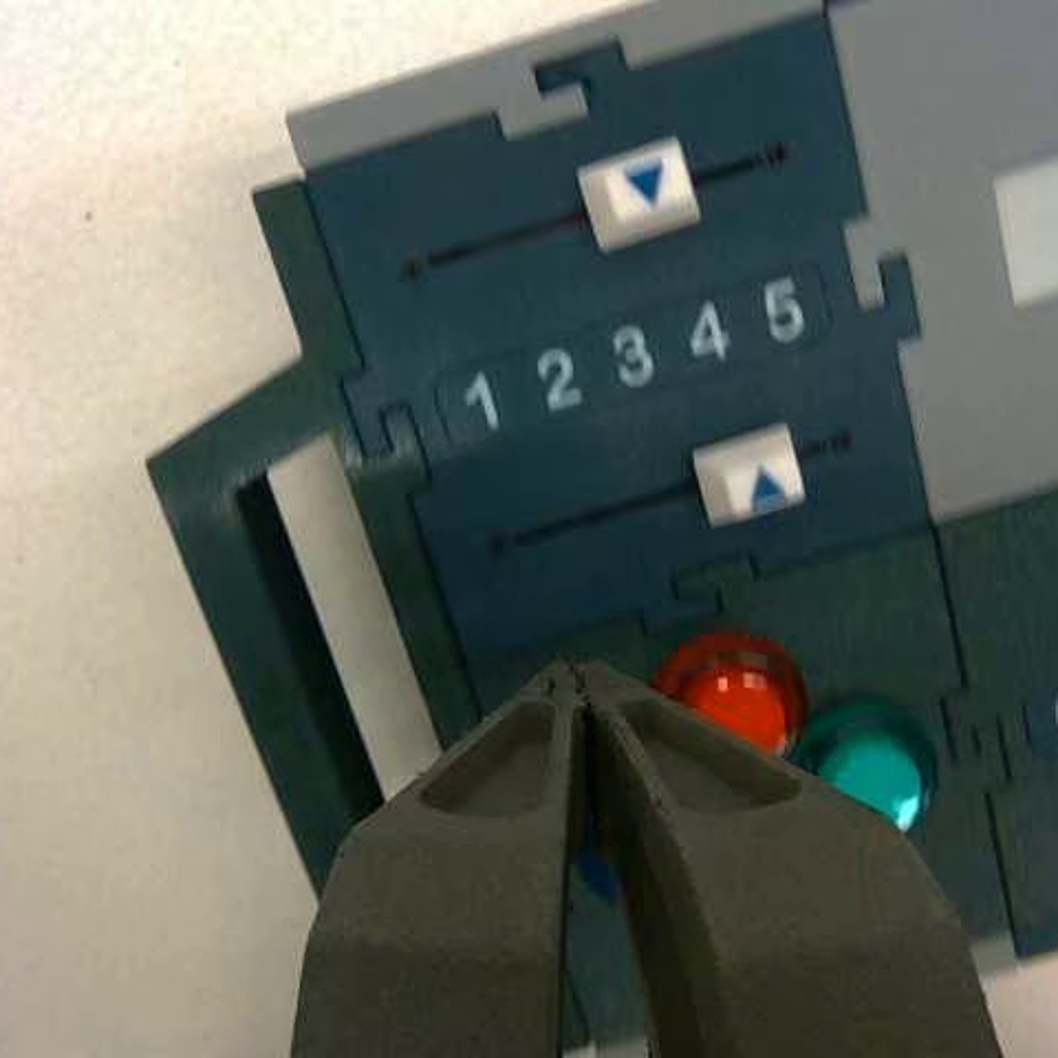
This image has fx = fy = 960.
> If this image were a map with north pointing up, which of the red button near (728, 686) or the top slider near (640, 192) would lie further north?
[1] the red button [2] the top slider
2
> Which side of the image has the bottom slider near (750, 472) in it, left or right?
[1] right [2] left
1
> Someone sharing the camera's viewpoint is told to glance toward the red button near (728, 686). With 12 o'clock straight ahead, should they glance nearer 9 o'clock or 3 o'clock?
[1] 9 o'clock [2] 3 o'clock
2
